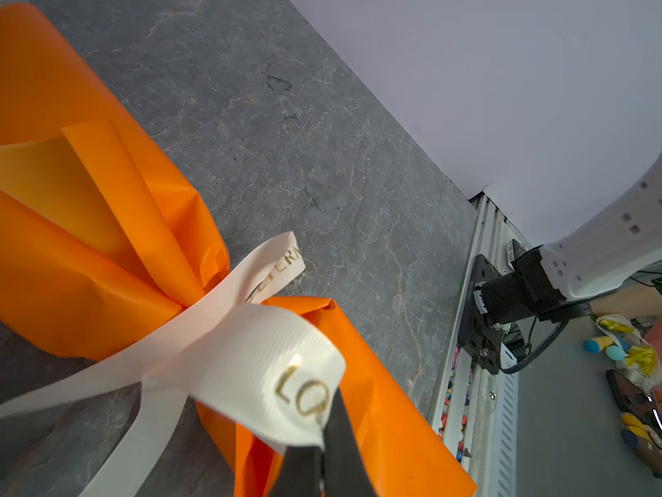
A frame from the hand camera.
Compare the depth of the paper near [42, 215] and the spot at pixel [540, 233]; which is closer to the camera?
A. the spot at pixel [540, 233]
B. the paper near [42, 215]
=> B. the paper near [42, 215]
